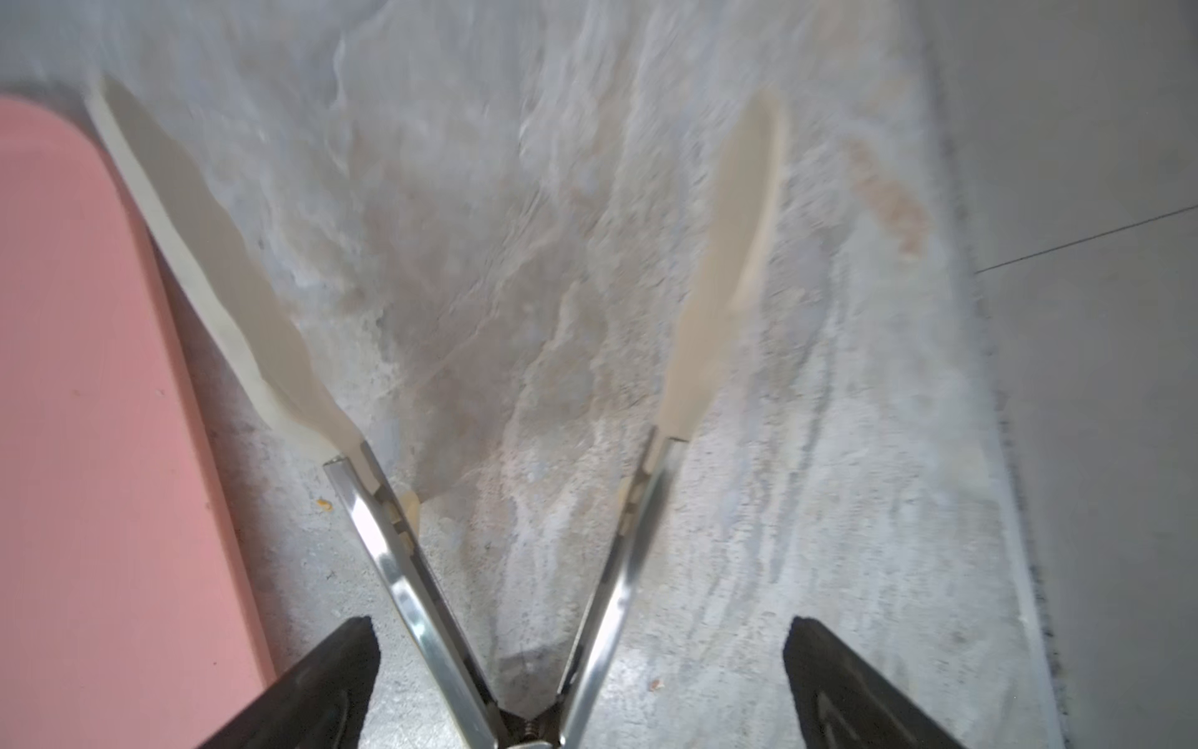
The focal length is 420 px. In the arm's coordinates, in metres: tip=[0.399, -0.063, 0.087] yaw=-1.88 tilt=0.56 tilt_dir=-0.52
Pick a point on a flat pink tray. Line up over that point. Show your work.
Flat pink tray: at (85, 454)
Spot straight below the gripper: (549, 561)
Gap right in the picture ≈ -0.148 m
Gap up in the picture ≈ 0.041 m
Picture right, in the arm's axes = (cos(yaw), sin(yaw)) = (cos(-1.88), sin(-1.88)) = (-0.304, -0.953)
Picture up, in the arm's axes = (-sin(yaw), cos(yaw)) = (0.953, -0.304)
Move = gap right × picture right + gap up × picture up = -0.148 × (-0.304, -0.953) + 0.041 × (0.953, -0.304) = (0.084, 0.129) m
New position = tip + move = (0.399, -0.063) + (0.084, 0.129) = (0.483, 0.066) m
Distance to move = √(0.084² + 0.129²) = 0.154 m
Lined up already (within 0.02 m)? 0.154 ≥ 0.02, so no
